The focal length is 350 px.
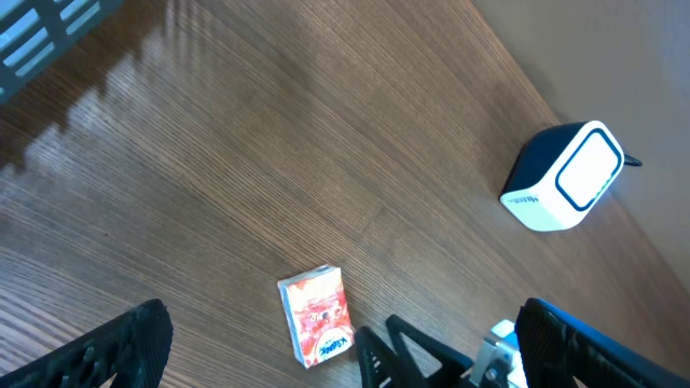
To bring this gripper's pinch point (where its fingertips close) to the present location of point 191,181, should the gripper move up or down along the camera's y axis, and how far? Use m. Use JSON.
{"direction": "up", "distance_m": 0.045}

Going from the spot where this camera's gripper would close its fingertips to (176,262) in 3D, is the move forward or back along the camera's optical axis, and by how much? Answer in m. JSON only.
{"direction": "forward", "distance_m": 0.178}

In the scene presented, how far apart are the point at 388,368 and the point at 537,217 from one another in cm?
28.2

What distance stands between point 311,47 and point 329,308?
24.0 centimetres

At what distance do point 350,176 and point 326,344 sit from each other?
0.509 ft

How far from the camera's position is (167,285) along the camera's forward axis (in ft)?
0.887

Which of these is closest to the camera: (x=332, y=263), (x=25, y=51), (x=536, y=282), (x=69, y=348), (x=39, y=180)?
(x=69, y=348)

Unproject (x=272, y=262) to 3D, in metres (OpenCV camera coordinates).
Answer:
(-0.065, 0.059, 0.308)

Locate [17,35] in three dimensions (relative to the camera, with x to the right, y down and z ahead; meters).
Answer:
(-0.155, -0.075, 0.164)

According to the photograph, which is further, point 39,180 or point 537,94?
point 537,94

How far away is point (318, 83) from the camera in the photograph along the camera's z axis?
33.4 centimetres

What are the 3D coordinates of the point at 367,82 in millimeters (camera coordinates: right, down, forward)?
(21, -116, 359)

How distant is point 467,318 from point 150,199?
35.5 cm

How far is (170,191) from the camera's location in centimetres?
27.3

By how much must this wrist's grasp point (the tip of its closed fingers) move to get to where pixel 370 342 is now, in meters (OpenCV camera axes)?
(0.020, 0.084, 0.184)

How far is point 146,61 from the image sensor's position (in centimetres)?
26.9

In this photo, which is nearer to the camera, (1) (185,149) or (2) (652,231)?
(1) (185,149)

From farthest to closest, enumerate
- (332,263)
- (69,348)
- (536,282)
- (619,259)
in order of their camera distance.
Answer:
1. (619,259)
2. (536,282)
3. (332,263)
4. (69,348)

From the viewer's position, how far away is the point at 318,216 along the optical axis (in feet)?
1.080

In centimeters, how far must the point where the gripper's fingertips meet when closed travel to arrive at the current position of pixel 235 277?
22.1

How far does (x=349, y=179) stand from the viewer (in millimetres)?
346

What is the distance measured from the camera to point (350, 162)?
1.139 feet

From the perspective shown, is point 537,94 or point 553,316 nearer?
point 553,316

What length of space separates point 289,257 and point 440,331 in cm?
19.9

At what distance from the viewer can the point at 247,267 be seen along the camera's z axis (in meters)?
0.298

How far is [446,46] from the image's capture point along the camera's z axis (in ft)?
1.346

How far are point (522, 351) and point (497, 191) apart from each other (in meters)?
0.379
